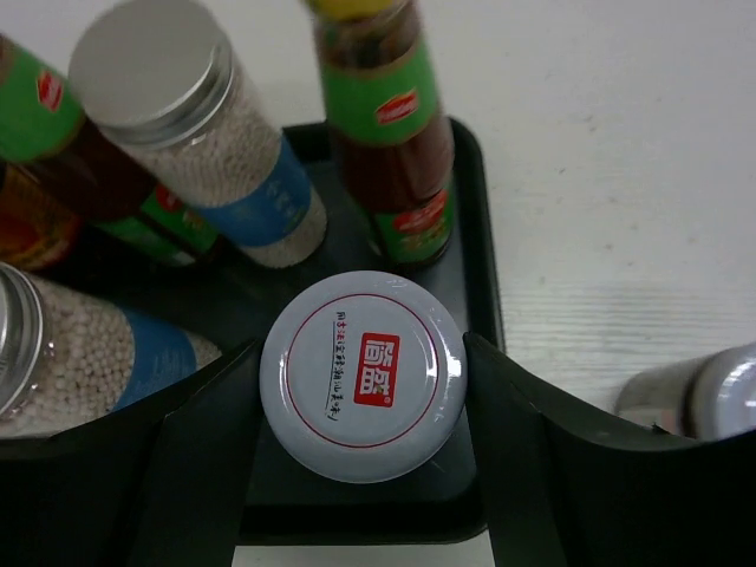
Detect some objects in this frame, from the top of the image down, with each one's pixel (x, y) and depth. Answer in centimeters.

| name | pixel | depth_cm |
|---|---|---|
| clear jar with pellets | [162, 80] | 15.6 |
| brown sauce bottle | [45, 132] | 17.4 |
| brown sauce bottle | [392, 139] | 16.0 |
| black tray | [229, 302] | 29.1 |
| clear jar with pellets | [69, 358] | 16.0 |

